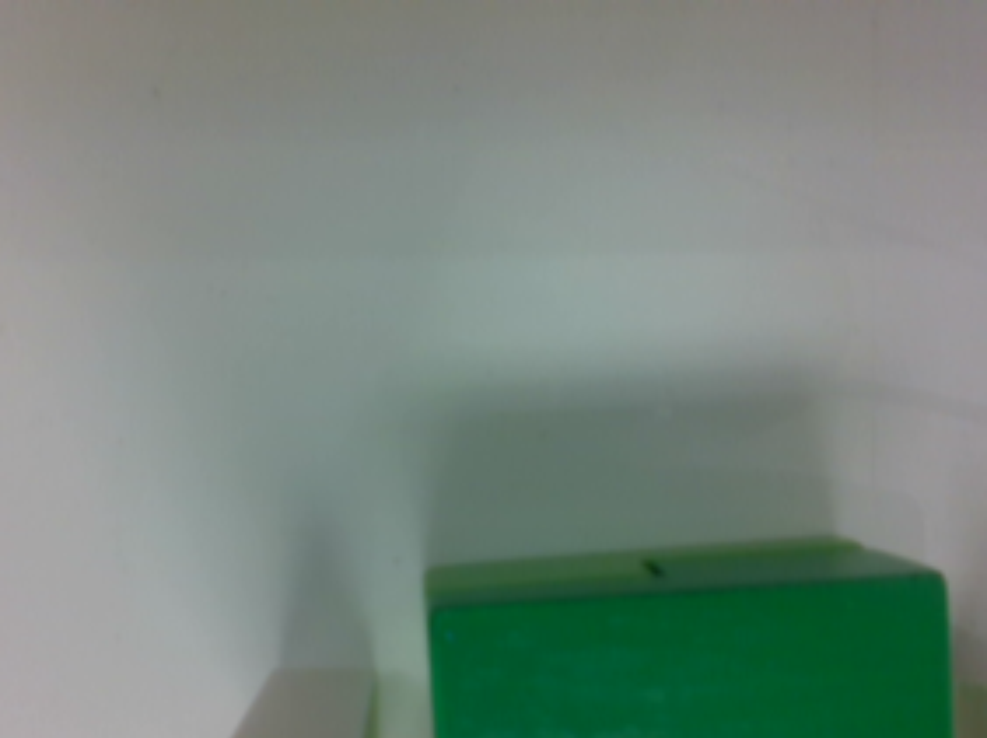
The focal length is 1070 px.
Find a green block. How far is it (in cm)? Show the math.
Position in the image: (747, 690)
Endpoints: (435, 689), (950, 689)
Apparent size = 950 - 435 = 515 px
Physical size ~ 5.9 cm
Depth = focal length * physical size / apparent size = 1070 * 5.9 / 515 = 12.3 cm
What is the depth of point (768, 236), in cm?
14.8
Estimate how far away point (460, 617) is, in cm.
12.3
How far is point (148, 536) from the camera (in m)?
0.148
